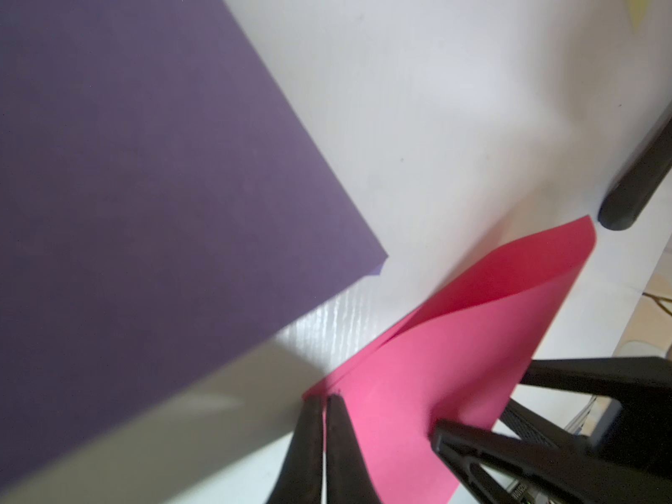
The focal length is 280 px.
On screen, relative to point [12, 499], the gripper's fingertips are higher.
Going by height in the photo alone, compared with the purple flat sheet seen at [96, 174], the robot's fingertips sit lower.
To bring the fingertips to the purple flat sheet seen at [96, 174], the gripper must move 4.0 cm to the left, 7.7 cm up and 1.3 cm back.
